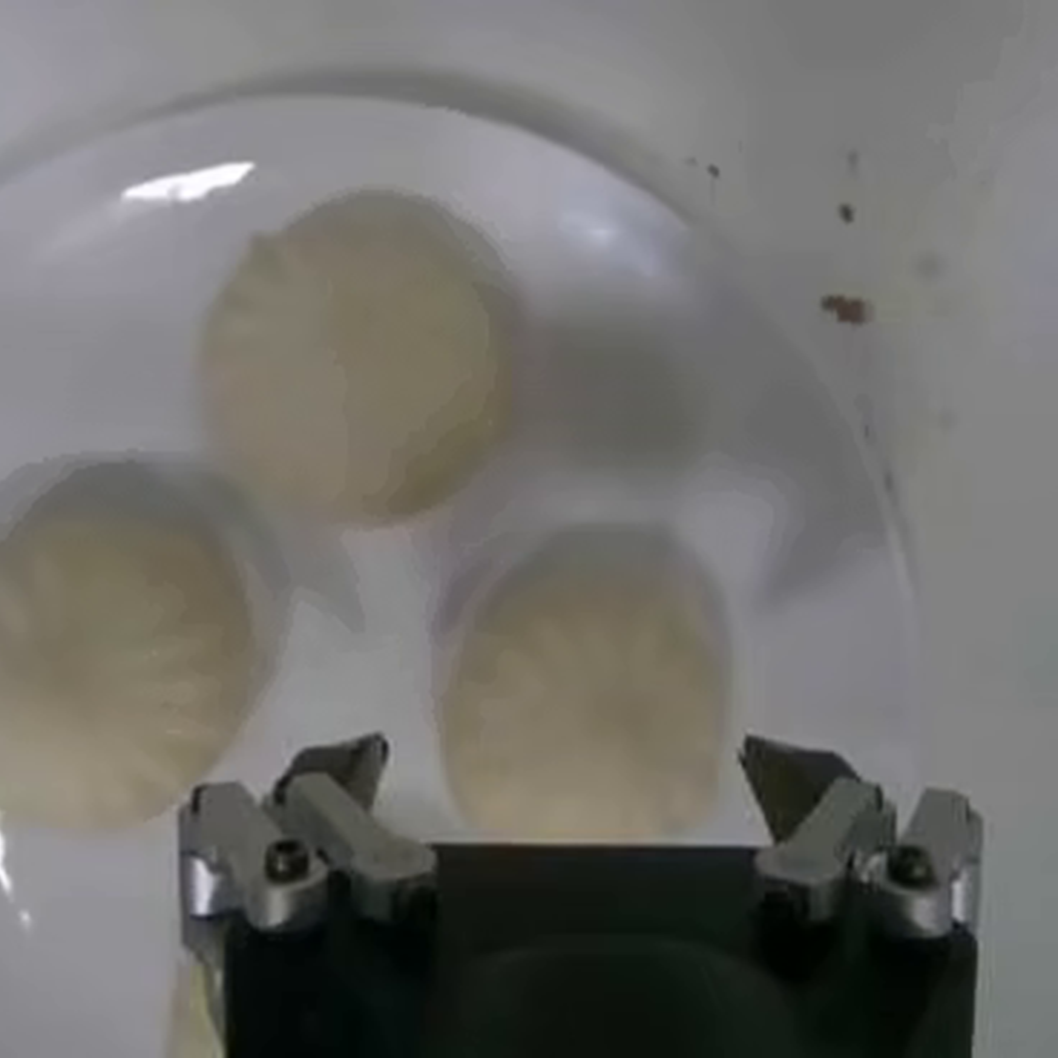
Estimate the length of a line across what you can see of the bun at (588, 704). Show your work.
Real size: about 7.9 cm
Edges: (441, 704), (723, 704)
Apparent size = 723 - 441 = 282 px
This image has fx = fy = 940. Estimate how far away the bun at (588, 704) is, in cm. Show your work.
Distance from the camera = focal length * real size / apparent size = 940 * 7.9 / 282 = 26.3 cm
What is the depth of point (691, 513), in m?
0.264
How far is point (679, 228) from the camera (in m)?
0.262
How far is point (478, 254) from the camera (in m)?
0.250
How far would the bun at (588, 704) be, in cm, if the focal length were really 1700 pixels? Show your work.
Distance from the camera = focal length * real size / apparent size = 1700 * 7.9 / 282 = 47.6 cm
